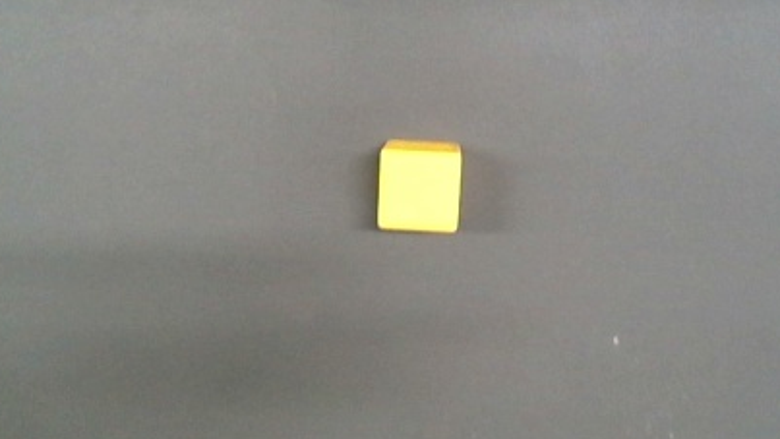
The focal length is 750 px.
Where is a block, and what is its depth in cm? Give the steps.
Location: (419, 186)
Edge pixels: (375, 185), (462, 187)
Apparent span = √((462 − 375)² + (187 − 185)²) = 87 px
True span ≈ 5.4 cm
Depth = focal length × true span ÷ apparent span = 750 × 5.4 ÷ 87 = 46.6 cm
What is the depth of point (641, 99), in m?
0.504
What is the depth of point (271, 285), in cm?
53.9
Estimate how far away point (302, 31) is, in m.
0.502
